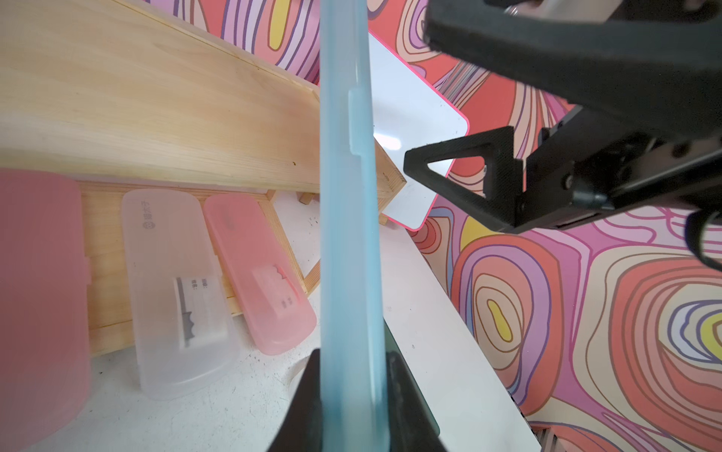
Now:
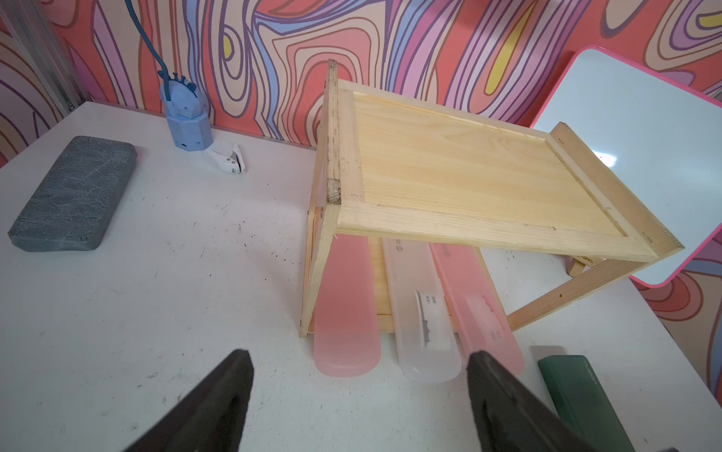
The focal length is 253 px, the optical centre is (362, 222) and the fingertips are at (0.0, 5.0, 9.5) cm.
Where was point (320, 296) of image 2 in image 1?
out of view
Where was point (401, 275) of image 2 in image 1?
[149, 261]
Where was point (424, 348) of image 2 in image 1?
[184, 348]
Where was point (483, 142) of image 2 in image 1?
[227, 71]
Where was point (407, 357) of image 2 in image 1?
[152, 370]
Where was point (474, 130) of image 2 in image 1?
[216, 55]
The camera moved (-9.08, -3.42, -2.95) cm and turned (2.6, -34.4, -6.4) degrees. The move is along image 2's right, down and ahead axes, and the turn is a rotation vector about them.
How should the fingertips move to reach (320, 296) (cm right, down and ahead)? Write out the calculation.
Same point in image 1: out of view, so can't triangulate
Depth by eye ≈ 30.9 cm
Right of the camera ≈ -5.2 cm
Down from the camera ≈ 8.4 cm
From the fingertips = (right, down, depth) - fingertips = (-5.2, 8.4, 30.9) - (0.0, 5.0, 9.5) = (-5.2, 3.4, 21.4) cm
Between the fingers? no
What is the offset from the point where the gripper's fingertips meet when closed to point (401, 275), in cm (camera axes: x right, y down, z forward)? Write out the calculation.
Same point in image 1: (149, 261)
Lens distortion: small
Without the rotation = (149, 261) rotated by (-2.6, 34.4, 6.4) degrees = (333, 251)
Parallax in x = 333 - 401 = -68 px
Pixels from centre = 333 - 362 = -29 px
Depth = (focal length · move right - pixels from centre · move ahead) / parallax = (253 · (-9.08) - (-29) · (-2.95)) / (-68) = (-2297.24 - 85.55) / (-68) = -2382.79 / (-68) = 35.0 cm
Right of the camera ≈ 5.4 cm
Down from the camera ≈ 7.0 cm
From the fingertips = (right, down, depth) - fingertips = (5.4, 7.0, 35.0) - (0.0, 5.0, 9.5) = (5.4, 2.0, 25.5) cm
Between the fingers? no
